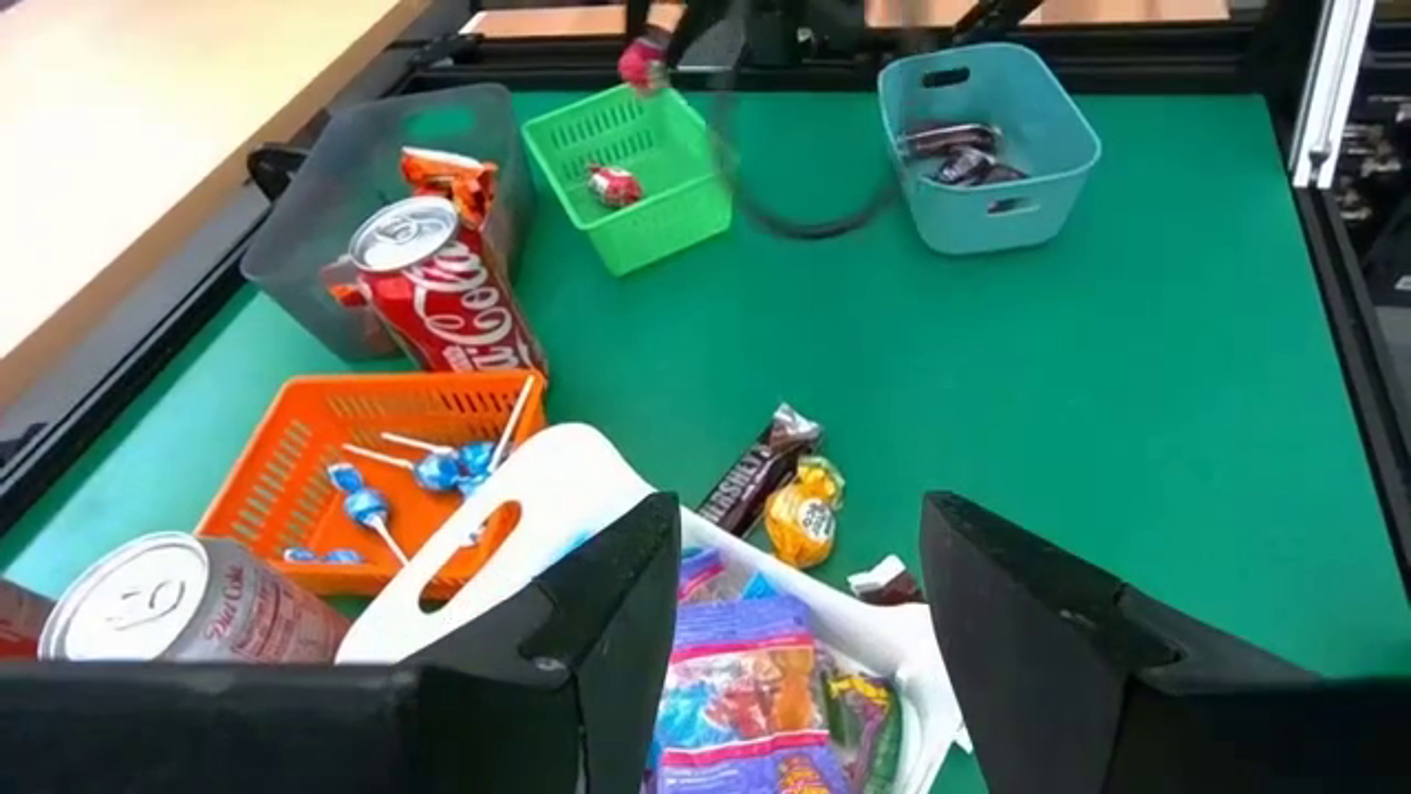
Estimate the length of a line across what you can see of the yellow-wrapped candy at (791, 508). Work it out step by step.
Physical span ~ 3.1 cm
Opposite edges: (766, 503), (835, 518)
Span in the image = sqrt((835 - 766)**2 + (518 - 503)**2) = 71 px
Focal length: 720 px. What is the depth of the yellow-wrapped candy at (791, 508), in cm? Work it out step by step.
Depth = focal length * physical span / span in the image = 720 * 3.1 / 71 = 31.4 cm
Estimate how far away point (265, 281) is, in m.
0.409
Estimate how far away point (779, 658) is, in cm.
26.6
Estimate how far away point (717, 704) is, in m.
0.253
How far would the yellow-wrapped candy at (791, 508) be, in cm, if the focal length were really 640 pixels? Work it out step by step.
Depth = focal length * physical span / span in the image = 640 * 3.1 / 71 = 27.9 cm
